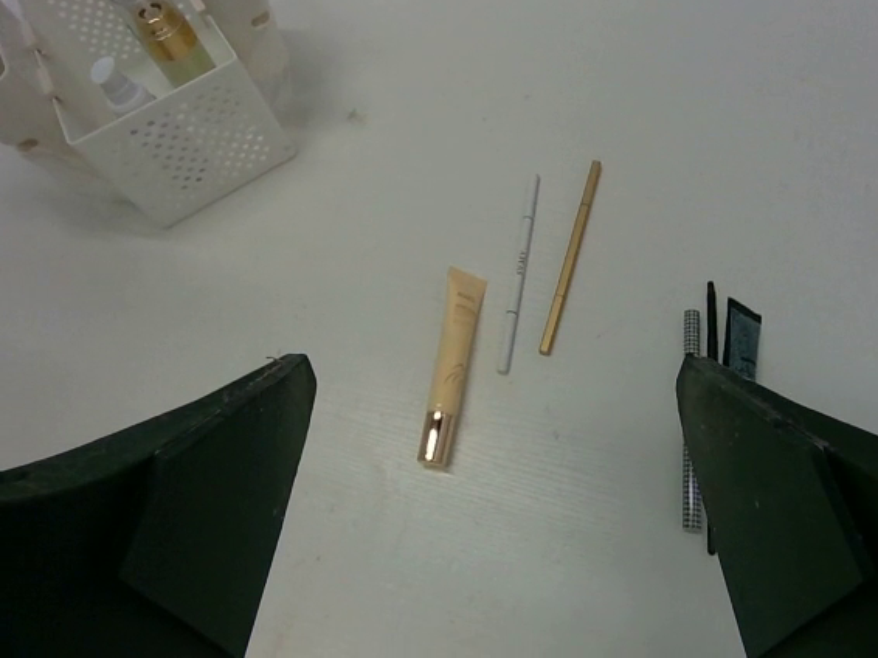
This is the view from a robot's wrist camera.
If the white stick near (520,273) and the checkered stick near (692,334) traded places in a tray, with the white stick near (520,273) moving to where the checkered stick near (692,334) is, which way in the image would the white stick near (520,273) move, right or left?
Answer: Right
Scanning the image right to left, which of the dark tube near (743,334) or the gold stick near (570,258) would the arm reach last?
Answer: The gold stick
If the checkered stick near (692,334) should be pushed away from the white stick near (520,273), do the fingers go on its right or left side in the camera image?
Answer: Left
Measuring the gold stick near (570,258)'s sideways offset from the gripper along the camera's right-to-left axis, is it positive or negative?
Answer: Negative
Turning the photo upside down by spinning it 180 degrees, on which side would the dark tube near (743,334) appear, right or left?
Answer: Left
